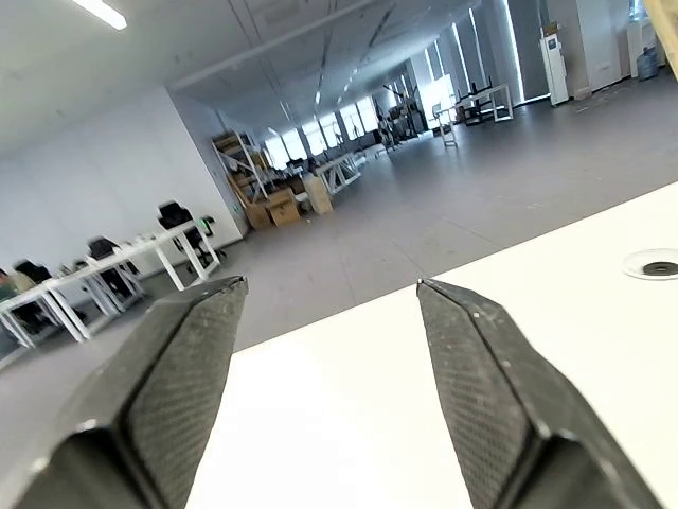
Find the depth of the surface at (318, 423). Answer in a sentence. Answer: From the viewpoint of this photo, the surface at (318, 423) is 28.3 centimetres away.
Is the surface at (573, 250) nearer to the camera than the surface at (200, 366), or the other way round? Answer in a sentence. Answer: Between the surface at (573, 250) and the surface at (200, 366), the nearer to the camera turns out to be the surface at (200, 366).
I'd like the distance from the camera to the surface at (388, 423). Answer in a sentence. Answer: The surface at (388, 423) appears at a camera distance of 25.6 centimetres.
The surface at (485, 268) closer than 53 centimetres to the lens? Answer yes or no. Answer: yes
